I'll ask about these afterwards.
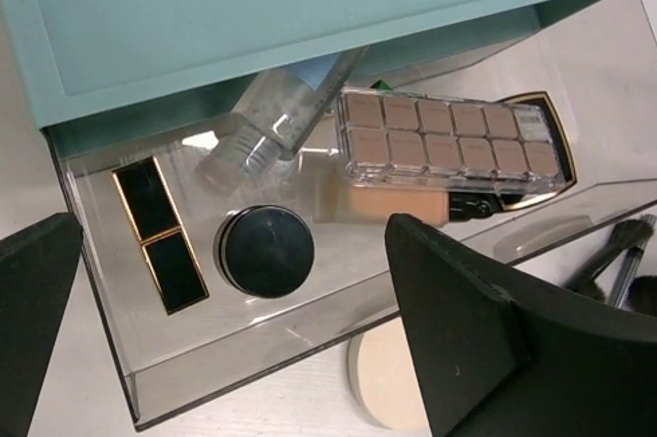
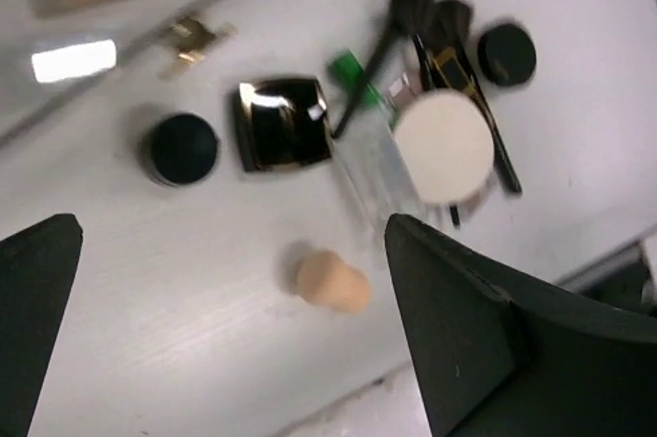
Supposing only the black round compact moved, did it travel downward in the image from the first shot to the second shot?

No.

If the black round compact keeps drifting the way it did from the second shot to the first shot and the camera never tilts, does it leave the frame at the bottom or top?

Bottom.

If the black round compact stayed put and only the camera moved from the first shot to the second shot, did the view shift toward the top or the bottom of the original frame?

The bottom.

